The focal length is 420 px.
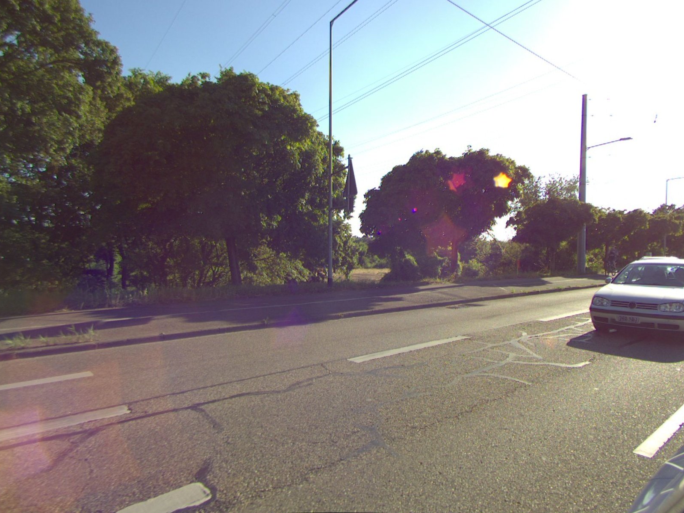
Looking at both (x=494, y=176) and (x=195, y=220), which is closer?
(x=195, y=220)

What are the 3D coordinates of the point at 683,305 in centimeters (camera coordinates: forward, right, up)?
(740, 590, -82)

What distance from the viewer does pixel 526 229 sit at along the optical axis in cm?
2480

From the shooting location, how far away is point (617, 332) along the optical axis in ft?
26.6

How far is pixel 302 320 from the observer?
9.07 m

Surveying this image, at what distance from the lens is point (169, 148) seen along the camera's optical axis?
10252mm

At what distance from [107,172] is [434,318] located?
842 centimetres

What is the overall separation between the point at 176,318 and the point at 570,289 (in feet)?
51.3

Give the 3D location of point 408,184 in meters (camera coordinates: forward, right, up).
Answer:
(16.56, 2.57, 2.69)

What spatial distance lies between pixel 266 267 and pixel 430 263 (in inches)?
1104

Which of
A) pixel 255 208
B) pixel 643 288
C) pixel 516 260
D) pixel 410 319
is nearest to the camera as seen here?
pixel 643 288

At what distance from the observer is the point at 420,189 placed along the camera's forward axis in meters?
17.5

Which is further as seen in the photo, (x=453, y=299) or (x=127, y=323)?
(x=453, y=299)

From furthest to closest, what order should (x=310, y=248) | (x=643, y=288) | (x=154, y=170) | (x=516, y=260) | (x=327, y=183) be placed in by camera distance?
(x=516, y=260) → (x=310, y=248) → (x=327, y=183) → (x=154, y=170) → (x=643, y=288)

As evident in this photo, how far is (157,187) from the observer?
420 inches

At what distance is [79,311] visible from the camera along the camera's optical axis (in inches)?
346

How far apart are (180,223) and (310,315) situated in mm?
4822

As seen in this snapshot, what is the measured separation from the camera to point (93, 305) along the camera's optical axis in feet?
30.8

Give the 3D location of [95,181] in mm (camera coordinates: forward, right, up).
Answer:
(10916, -6392, 1871)

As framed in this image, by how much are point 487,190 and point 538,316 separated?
30.6ft

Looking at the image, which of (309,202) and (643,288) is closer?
(643,288)

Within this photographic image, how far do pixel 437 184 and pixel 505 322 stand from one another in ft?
29.7

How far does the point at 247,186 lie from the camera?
11.7 meters
